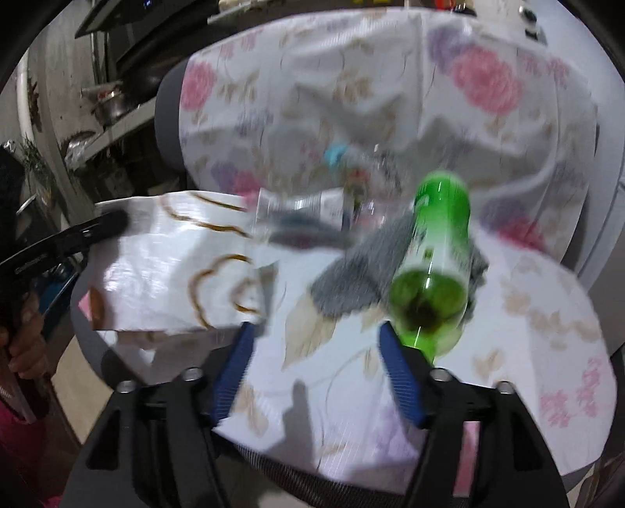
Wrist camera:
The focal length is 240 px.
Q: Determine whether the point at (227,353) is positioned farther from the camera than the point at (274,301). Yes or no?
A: no
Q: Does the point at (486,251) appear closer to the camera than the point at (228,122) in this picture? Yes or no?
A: yes
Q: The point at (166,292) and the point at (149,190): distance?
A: Roughly 120.9 cm in a straight line.
